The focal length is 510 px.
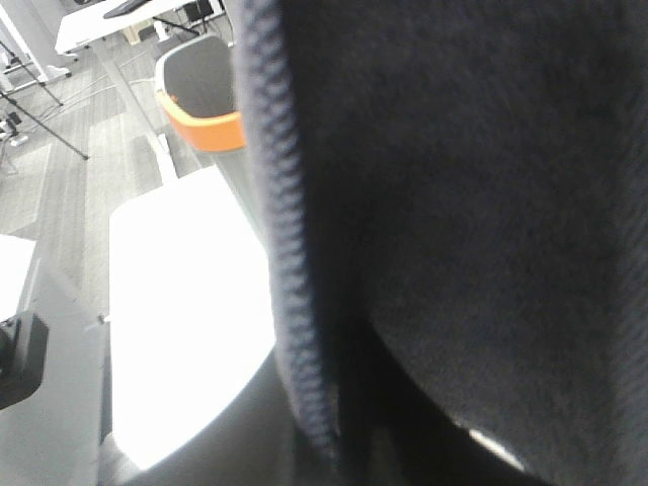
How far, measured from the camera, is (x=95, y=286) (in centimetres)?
188.9

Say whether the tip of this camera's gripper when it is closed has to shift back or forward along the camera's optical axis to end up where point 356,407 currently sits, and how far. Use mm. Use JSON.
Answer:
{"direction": "back", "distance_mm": 37}

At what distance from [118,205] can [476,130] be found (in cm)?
238.9

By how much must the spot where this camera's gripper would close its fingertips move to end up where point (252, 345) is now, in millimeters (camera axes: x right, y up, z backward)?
(-66, -79, -344)

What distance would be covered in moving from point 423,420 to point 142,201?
2.394 feet

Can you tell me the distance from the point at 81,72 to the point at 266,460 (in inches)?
190.79

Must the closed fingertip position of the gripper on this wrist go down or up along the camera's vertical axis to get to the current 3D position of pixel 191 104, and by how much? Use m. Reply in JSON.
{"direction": "up", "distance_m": 0.164}

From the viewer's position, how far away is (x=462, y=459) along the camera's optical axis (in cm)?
6.6

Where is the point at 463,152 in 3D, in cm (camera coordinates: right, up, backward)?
(3.8, 2.0, -14.1)

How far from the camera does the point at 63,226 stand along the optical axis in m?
2.32

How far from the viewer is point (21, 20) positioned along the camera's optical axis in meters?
3.63

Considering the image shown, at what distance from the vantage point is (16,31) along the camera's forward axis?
361.2cm

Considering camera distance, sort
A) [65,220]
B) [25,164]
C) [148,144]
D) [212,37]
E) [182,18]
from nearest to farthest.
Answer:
[212,37], [65,220], [148,144], [25,164], [182,18]

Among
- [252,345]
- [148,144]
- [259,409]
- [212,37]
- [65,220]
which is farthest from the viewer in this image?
[148,144]

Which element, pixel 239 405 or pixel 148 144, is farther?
pixel 148 144

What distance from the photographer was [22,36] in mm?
3642

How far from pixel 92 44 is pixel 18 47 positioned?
217.0 cm

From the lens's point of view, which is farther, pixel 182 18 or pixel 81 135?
pixel 182 18

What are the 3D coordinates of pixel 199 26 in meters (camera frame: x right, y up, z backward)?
(-0.897, 1.435, -3.683)

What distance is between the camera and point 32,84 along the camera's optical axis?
13.149 feet

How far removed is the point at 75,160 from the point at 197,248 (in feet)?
8.56

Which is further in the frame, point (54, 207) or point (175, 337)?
point (54, 207)

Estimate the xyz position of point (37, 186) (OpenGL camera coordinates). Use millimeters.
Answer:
(-1531, 207, -2736)

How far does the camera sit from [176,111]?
419mm

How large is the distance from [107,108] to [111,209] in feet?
4.47

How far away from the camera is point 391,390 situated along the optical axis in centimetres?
8.5

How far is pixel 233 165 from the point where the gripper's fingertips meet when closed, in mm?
306
